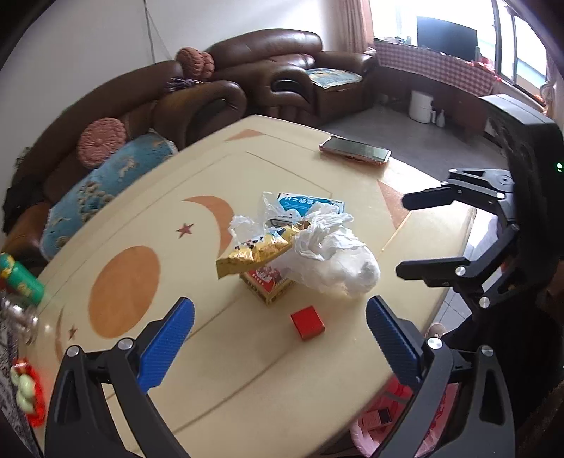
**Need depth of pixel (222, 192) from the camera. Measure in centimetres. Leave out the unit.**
44.4

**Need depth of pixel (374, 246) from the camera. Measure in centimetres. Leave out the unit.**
30.7

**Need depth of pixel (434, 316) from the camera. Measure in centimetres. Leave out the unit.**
23.1

